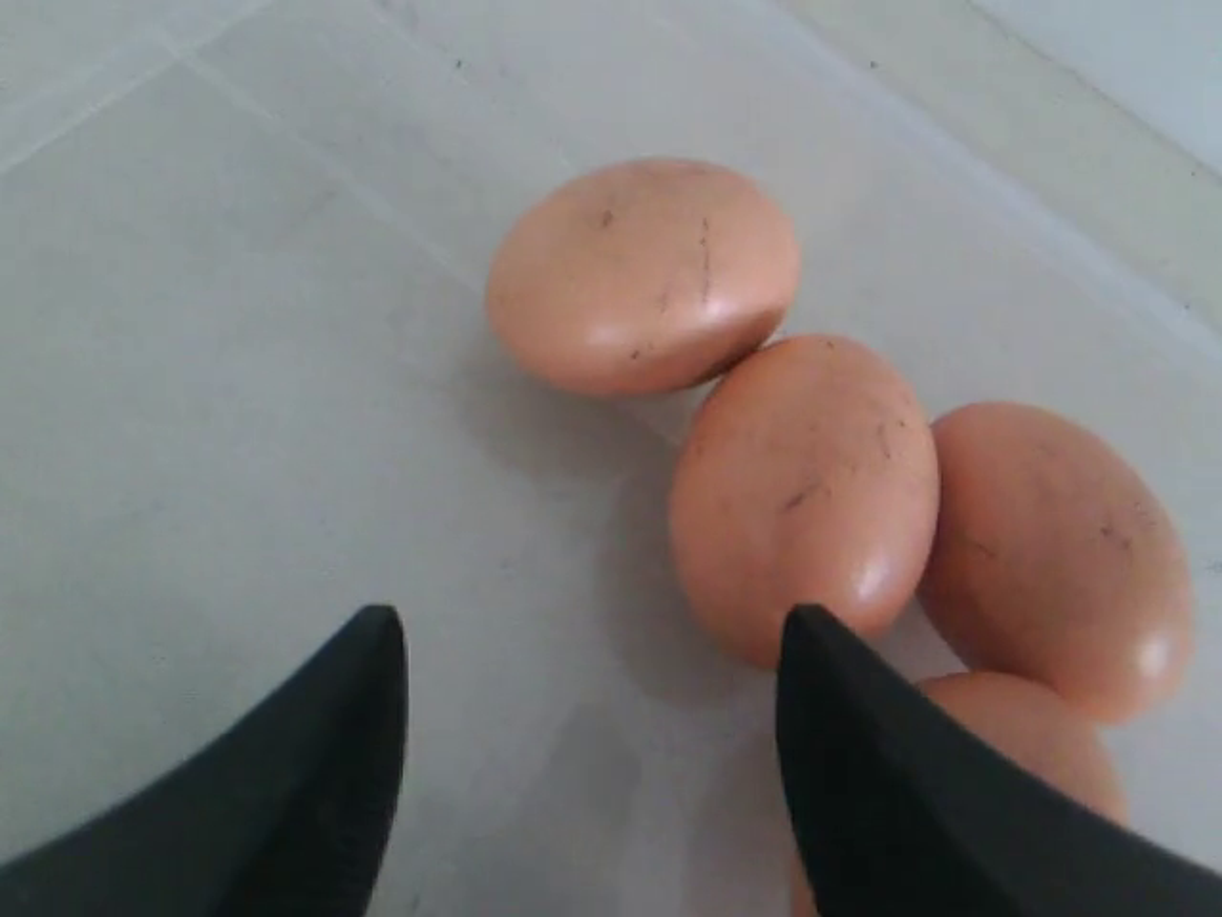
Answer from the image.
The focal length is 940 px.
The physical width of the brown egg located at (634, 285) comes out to 0.053 metres.
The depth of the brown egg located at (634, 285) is 0.154 metres.
